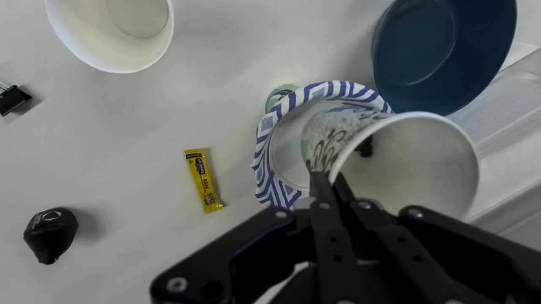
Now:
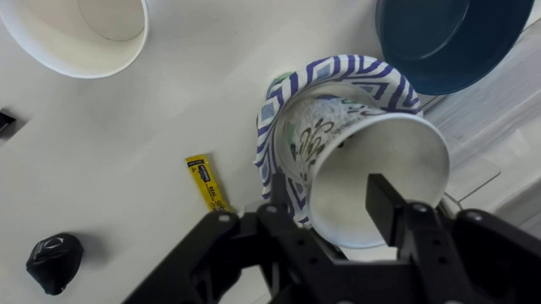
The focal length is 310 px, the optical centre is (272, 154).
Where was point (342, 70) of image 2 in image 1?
[334, 93]
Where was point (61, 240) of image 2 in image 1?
[58, 213]
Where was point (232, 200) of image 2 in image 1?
[223, 193]
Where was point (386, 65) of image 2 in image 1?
[372, 92]
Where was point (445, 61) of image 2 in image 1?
[430, 90]
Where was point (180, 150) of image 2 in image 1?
[180, 143]
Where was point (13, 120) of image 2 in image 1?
[30, 97]
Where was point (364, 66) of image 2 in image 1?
[353, 92]
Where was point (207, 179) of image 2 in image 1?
[202, 171]
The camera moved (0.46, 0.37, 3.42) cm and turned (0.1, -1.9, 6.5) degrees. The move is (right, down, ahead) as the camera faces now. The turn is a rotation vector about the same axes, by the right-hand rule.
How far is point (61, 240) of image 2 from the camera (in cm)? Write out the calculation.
Match in image 1: (58, 213)
Lens distortion: small
Corrected for the turn = (58, 213) rotated by (-0.1, 1.9, -6.5) degrees = (81, 235)
Disparity in x = 81 − 61 = 20 px
Pixels from centre = 81 − 272 = -191 px
Depth = (focal length × move right − pixels from centre × move ahead) ÷ disparity = (310 × 0.46 − (-191) × 3.42) ÷ 20 = (142.6 − (-653.22)) ÷ 20 = 795.82 ÷ 20 = 39.8 cm
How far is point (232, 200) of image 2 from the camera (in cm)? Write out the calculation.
Match in image 1: (223, 193)
Lens distortion: small
Corrected for the turn = (223, 193) rotated by (-0.1, 1.9, -6.5) degrees = (238, 198)
Disparity in x = 238 − 232 = 6 px, too small to triangulate
Depth by eye ≈ 43.6 cm
